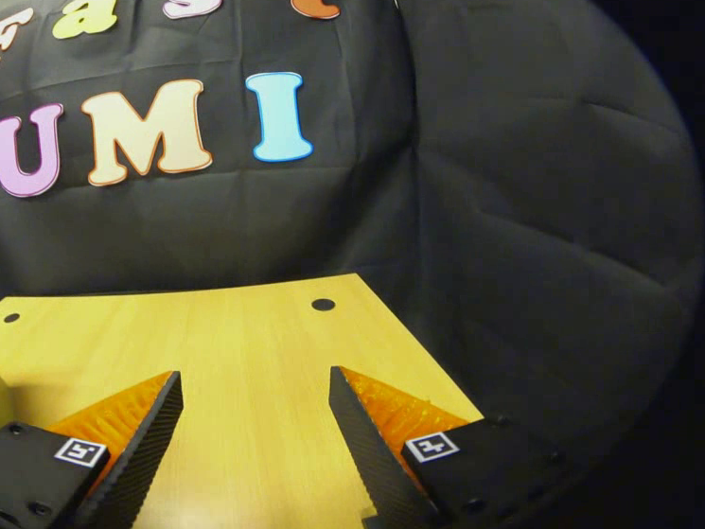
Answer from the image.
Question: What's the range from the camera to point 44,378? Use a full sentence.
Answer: The z-distance from the camera to point 44,378 is 291 millimeters.

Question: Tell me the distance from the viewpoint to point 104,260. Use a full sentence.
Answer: The distance from the camera to point 104,260 comes out to 640 millimeters.

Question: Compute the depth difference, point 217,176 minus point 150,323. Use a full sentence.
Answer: Taking point 150,323 as the reference, point 217,176 is farther away by 189 millimeters.

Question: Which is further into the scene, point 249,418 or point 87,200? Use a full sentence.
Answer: In this photo, of point 249,418 and point 87,200, the more distant one is point 87,200.

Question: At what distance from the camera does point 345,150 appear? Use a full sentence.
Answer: From the viewpoint of this photo, point 345,150 is 826 millimeters away.

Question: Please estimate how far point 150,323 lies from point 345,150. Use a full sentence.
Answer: Measured in 3D, the distance from point 150,323 to point 345,150 is 705 millimeters.

